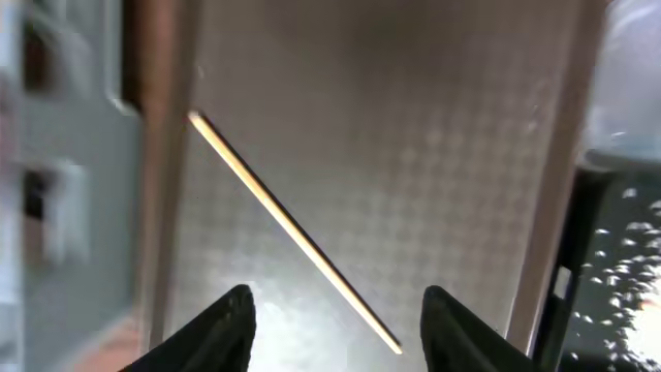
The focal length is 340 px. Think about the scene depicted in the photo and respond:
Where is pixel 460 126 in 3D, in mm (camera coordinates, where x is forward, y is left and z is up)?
(247, -94, 45)

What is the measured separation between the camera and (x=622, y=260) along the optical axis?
26.6cm

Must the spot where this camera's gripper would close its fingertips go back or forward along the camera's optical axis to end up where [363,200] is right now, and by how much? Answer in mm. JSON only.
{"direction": "forward", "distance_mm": 156}

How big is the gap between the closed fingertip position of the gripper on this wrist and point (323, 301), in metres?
0.174

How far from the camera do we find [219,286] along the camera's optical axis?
255 mm

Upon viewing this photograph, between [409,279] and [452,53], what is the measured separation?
0.563ft

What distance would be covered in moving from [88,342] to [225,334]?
19.8cm

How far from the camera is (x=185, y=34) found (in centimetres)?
23.1

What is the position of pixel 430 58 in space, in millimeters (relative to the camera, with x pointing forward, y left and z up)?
(240, -70, 92)

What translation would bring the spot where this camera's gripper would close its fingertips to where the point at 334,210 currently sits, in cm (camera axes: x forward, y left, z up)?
(15.6, -0.2, 1.6)

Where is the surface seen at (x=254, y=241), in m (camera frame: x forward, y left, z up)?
(0.252, 0.059, -0.041)

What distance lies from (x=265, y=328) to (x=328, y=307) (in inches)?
2.04

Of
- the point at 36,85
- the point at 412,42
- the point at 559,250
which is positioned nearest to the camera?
the point at 36,85

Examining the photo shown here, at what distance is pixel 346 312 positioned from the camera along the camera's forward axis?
0.262 m

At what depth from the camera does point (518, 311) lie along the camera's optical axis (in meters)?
0.268

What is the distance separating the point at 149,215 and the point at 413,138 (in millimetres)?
203

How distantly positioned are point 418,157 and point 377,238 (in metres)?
0.068

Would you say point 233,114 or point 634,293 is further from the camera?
point 634,293

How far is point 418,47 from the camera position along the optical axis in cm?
23.9

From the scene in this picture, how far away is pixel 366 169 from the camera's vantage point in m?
0.248

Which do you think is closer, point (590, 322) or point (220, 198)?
point (220, 198)

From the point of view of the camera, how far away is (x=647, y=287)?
0.884 feet

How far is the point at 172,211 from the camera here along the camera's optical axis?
0.246 metres

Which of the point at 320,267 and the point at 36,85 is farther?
the point at 320,267

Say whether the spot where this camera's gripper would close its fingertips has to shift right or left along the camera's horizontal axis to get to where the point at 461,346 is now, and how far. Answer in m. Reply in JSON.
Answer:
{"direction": "right", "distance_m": 0.027}

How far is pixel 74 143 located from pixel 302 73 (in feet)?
0.471

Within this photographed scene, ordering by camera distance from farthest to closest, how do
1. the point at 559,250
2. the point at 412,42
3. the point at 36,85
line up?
the point at 559,250 > the point at 412,42 > the point at 36,85
